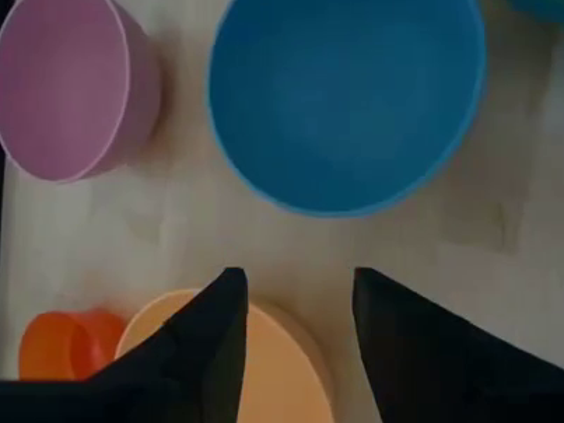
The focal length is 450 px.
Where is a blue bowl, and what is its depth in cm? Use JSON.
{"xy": [346, 83], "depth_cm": 28.8}
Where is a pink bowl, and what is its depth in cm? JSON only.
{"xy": [74, 74], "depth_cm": 38.0}
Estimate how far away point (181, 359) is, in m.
0.06
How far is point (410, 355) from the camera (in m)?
0.08
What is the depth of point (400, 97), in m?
0.27
